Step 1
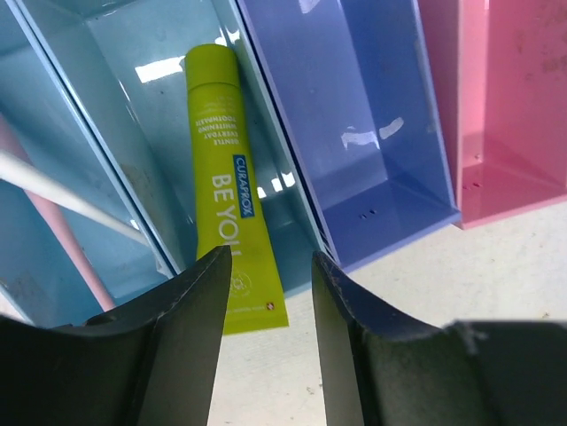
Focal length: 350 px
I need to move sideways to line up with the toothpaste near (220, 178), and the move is 2.5 centimetres left.
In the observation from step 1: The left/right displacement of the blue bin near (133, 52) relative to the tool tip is 7.9 centimetres left.
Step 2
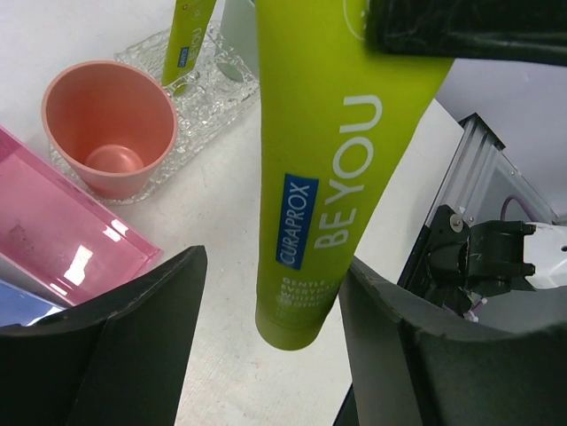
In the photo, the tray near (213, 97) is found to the left of the gripper.
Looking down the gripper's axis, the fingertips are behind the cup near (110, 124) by 18.8 centimetres.
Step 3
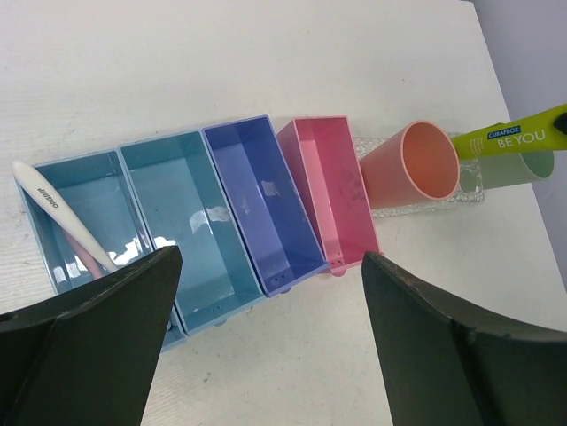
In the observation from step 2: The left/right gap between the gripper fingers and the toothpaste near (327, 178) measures 1.6 centimetres right.
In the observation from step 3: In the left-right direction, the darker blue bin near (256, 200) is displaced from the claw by 2.7 centimetres left.
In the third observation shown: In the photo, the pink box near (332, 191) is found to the right of the gripper.
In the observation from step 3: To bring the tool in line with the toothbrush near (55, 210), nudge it left.
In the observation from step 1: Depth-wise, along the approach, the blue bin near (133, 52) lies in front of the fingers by 10.9 centimetres.
